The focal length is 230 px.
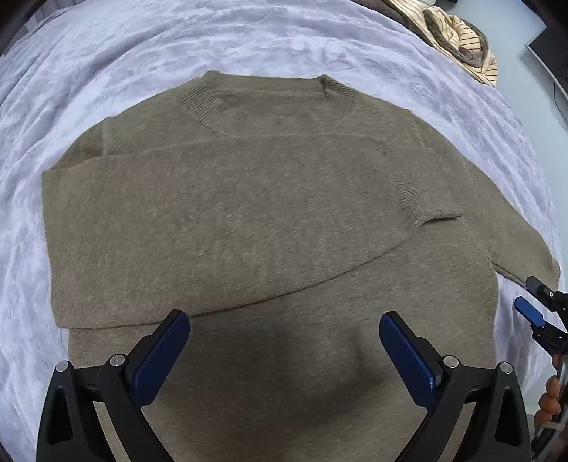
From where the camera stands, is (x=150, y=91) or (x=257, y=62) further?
(x=257, y=62)

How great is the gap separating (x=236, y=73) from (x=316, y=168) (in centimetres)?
12.7

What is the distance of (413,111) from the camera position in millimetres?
253

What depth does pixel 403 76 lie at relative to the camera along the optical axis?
263 millimetres

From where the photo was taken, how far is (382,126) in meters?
0.210

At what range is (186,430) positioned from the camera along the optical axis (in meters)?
0.089

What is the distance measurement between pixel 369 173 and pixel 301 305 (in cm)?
12.4

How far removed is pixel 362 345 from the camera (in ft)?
0.443

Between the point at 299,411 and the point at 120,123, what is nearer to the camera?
the point at 299,411

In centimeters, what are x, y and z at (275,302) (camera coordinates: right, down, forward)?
(-0.5, 4.3, 13.2)

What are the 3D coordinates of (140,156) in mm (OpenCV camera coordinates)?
(-104, -56, 137)

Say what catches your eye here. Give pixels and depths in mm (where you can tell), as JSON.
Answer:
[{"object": "dark monitor", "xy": [558, 56]}, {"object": "olive-brown knit sweater", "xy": [262, 201], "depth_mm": 151}, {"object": "pale lavender sheet", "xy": [96, 67]}]

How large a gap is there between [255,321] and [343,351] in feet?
0.202

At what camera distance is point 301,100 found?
19.2 centimetres

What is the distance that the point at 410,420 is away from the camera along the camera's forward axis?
11.5cm

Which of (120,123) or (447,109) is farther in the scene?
(447,109)

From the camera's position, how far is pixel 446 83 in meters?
0.322

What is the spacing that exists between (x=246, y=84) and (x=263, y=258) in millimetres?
155
